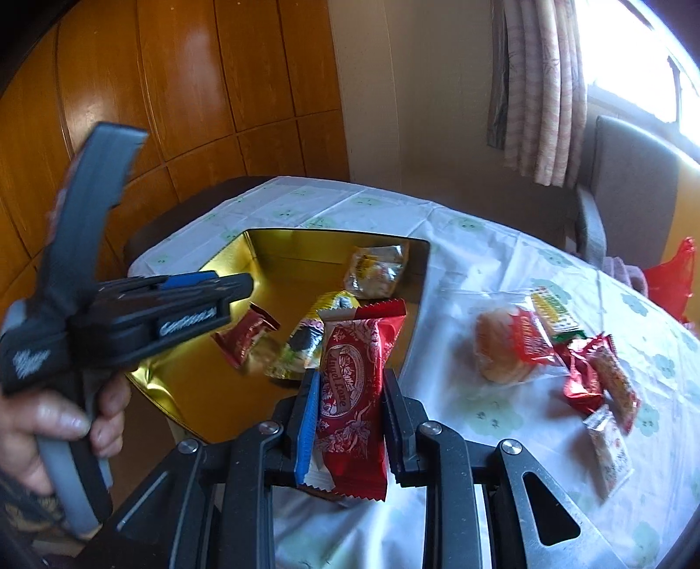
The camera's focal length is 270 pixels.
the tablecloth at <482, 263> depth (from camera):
34.1 cm
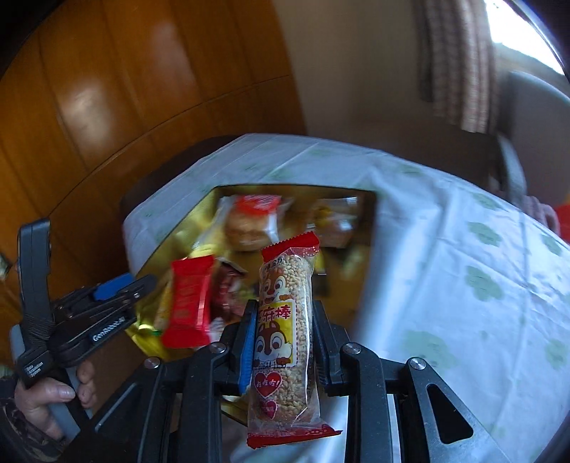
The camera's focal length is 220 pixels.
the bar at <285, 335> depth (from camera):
8.9 cm
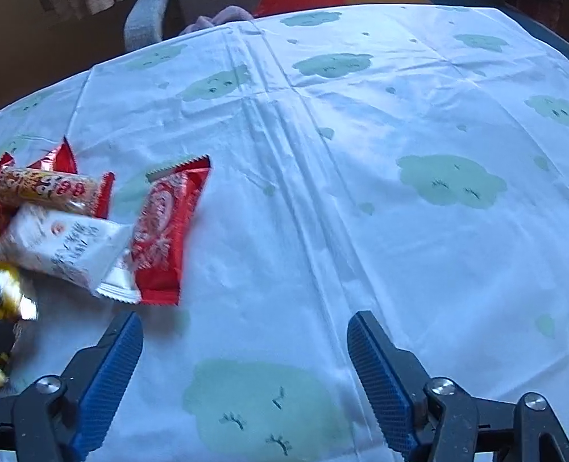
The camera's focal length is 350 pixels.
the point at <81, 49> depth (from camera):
105.5 cm
